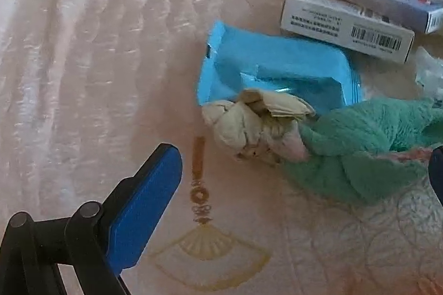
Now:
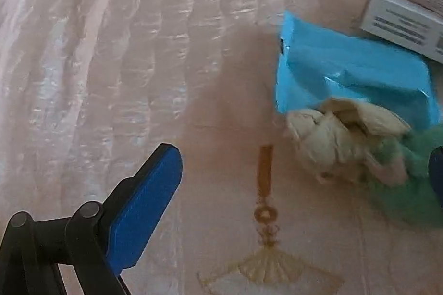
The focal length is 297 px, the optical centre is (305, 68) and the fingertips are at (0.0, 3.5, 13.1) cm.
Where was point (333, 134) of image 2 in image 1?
[240, 119]
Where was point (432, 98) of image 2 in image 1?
[350, 84]
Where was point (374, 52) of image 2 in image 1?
[292, 48]
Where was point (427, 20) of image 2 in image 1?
[339, 13]
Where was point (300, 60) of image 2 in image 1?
[225, 61]
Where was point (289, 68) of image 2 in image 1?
[214, 69]
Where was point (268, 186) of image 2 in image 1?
[200, 170]
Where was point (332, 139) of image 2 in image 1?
[240, 123]
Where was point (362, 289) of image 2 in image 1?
[288, 263]
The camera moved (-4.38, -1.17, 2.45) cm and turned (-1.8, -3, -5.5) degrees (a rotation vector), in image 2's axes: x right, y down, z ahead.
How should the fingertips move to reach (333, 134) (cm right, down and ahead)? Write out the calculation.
In image 1: (240, 119)
Lens distortion: small
With the camera's turn undone = (240, 119) rotated by (1.8, 3, 5.5) degrees = (252, 103)
Disparity in x = 252 - 333 = -81 px
Pixels from centre = 252 - 305 = -53 px
Depth = (focal length × move right - pixels from centre × move ahead) / disparity = (297 × (-4.38) - (-53) × 2.45) / (-81) = (-1300.86 - (-129.85)) / (-81) = -1171.01 / (-81) = 14.5 cm
Right of the camera = (x - centre x) × depth / focal length = (333 - 305) × 14.5 / 297 = 1.4 cm
Down from the camera = (y - centre y) × depth / focal length = (134 - 68) × 14.5 / 297 = 3.2 cm
Offset = (right, down, depth) - fingertips = (1.4, 3.2, 14.5) - (0.0, 3.5, 13.1) = (1.4, -0.3, 1.4) cm
Between the fingers? maybe
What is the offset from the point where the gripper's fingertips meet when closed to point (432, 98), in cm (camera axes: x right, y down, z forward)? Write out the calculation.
In image 1: (350, 84)
Lens distortion: too large to triangulate
Depth ≈ 18.8 cm
Right of the camera ≈ 8.6 cm
Down from the camera ≈ 2.0 cm
Offset = (right, down, depth) - fingertips = (8.6, 2.0, 18.8) - (0.0, 3.5, 13.1) = (8.6, -1.5, 5.7) cm
Between the fingers? no
